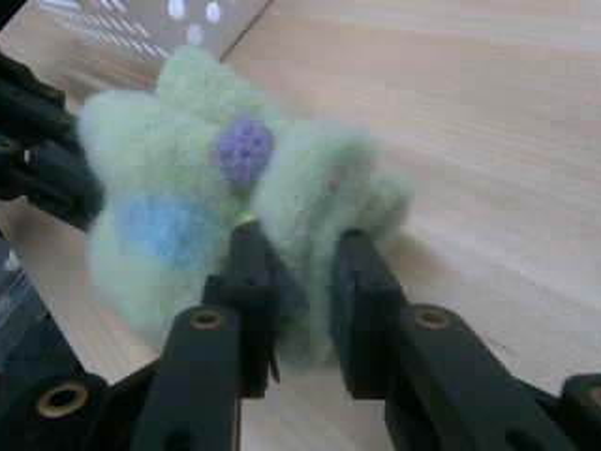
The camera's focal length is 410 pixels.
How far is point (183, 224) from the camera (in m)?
0.096
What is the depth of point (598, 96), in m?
0.119
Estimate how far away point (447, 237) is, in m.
0.121
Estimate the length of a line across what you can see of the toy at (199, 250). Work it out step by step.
Actual span: about 7.3 cm
Opposite edges: (156, 339), (273, 101)
Apparent span = sqrt((273 - 156)^2 + (339 - 101)^2) = 265 px
